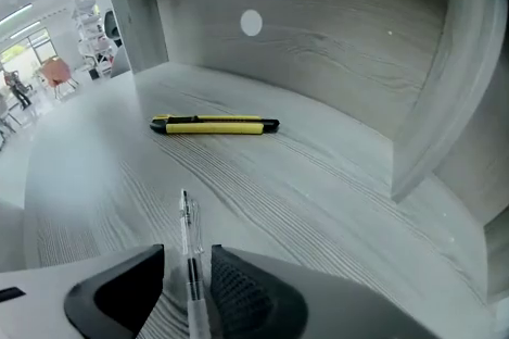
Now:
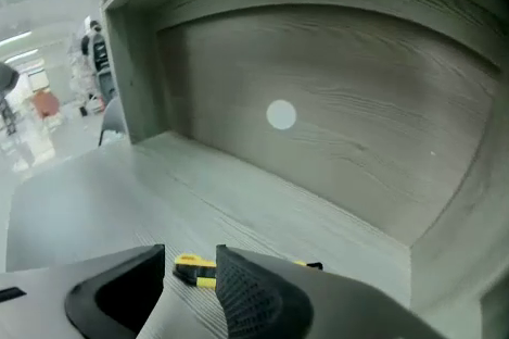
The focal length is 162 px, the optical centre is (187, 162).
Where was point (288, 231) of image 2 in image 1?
[253, 109]
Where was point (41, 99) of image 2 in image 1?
[51, 68]
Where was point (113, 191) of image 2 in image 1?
[116, 100]
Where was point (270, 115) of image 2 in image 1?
[243, 26]
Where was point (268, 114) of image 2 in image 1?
[242, 25]
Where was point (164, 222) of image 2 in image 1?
[151, 108]
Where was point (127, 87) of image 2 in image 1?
[126, 25]
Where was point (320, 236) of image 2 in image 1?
[285, 114]
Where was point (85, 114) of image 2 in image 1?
[96, 77]
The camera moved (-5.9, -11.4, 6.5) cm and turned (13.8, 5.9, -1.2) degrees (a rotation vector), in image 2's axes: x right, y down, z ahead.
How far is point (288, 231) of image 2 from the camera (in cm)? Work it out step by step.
Match in image 1: (253, 109)
Lens distortion: too large to triangulate
Depth ≈ 19.0 cm
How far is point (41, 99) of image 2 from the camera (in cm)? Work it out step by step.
Match in image 1: (51, 68)
Lens distortion: too large to triangulate
Depth ≈ 282.8 cm
